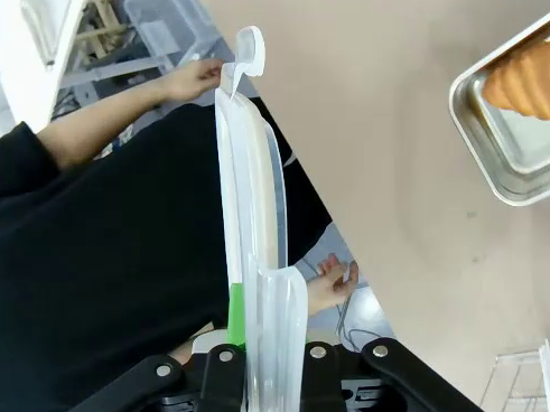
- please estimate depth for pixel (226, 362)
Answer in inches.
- 3.9 in
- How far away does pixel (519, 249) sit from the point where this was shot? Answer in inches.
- 15.2 in
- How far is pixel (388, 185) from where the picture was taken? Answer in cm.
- 46.8 cm
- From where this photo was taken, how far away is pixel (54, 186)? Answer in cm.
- 51.7 cm
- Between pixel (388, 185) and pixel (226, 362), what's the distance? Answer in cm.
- 40.1 cm
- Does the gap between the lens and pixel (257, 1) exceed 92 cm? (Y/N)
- N
